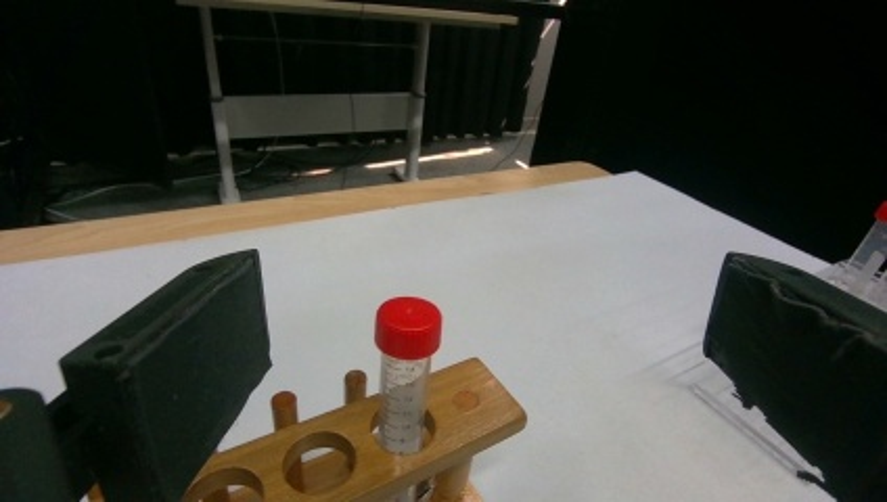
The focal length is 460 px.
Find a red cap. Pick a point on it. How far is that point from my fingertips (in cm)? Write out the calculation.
Where the fingertips would meet: pixel (482, 282), depth ≈ 11.4 cm
Red cap: pixel (408, 316), depth ≈ 14.1 cm
Forward = object depth - fingertip depth = 14.1 - 11.4 = 2.7 cm
Right of the fingertips ≈ -2.0 cm
Down from the fingertips ≈ 1.3 cm
Distance = √(forward² + right² + down²) = √(2.7² + (-2.0)² + 1.3²) = 3.6 cm
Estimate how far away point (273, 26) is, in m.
1.720
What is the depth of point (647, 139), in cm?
125.8
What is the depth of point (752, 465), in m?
0.265
